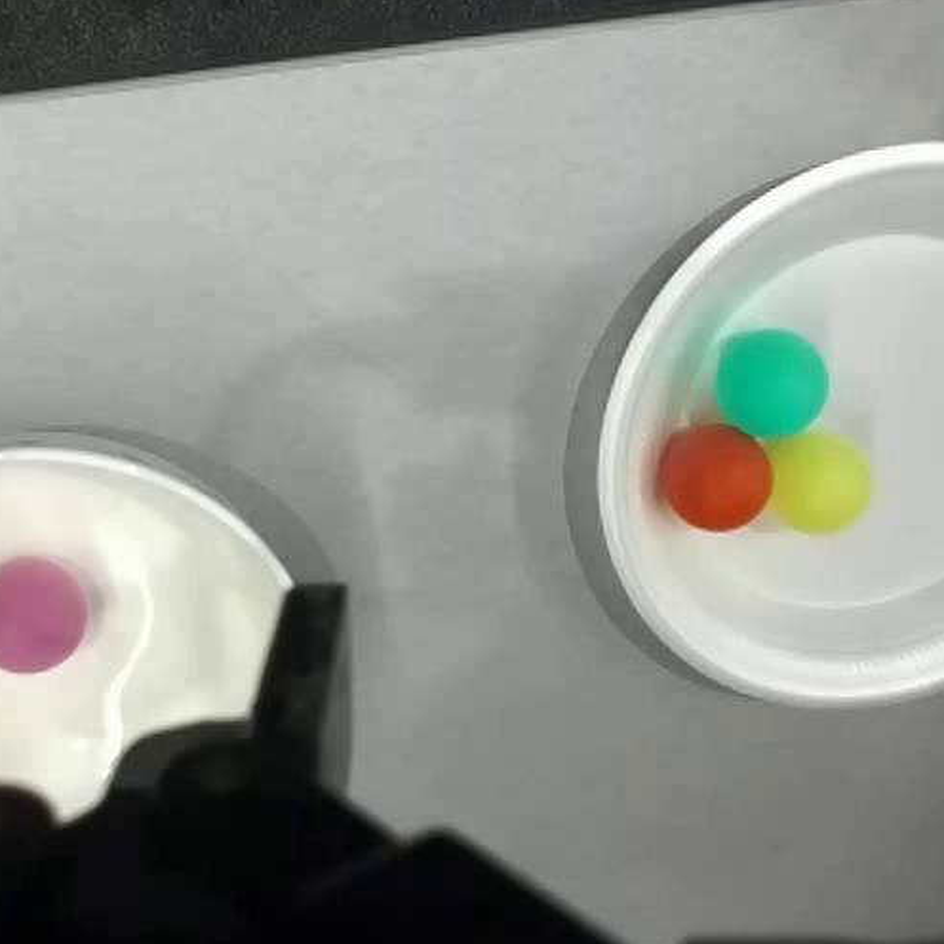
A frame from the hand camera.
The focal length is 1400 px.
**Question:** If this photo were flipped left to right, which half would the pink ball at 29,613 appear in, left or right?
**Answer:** Right

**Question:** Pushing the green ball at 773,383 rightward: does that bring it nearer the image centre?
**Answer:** No

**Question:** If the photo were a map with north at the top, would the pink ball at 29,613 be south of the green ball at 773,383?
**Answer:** Yes

